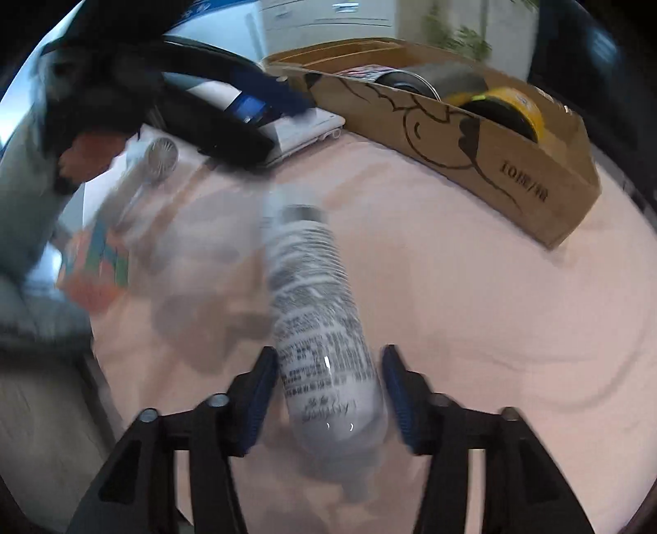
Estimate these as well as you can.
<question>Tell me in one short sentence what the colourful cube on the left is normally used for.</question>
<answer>It is a puzzle that is twisted to line up its colours.</answer>
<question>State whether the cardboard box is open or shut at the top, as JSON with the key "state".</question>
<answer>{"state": "open"}</answer>
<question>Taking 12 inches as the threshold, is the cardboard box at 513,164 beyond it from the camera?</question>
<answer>no</answer>
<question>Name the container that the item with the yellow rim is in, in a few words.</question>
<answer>a cardboard box</answer>
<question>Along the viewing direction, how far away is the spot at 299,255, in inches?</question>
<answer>5</answer>
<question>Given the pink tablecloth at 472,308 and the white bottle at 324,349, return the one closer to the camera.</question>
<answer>white bottle</answer>
